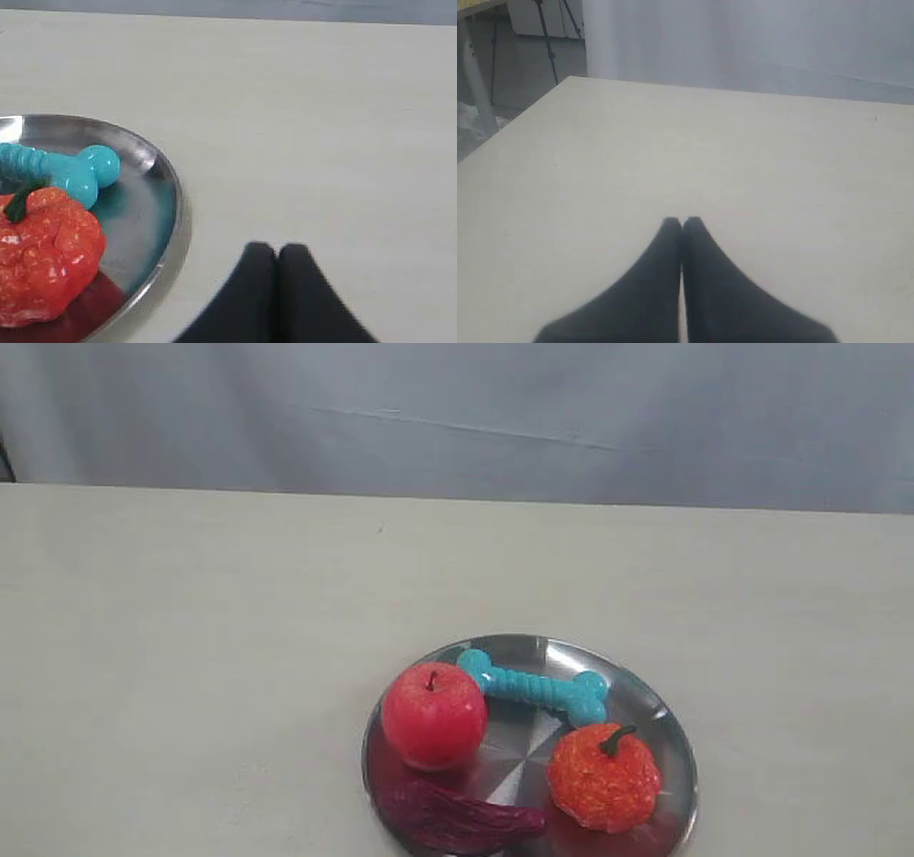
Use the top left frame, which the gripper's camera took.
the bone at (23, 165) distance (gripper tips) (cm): 33
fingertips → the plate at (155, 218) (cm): 28
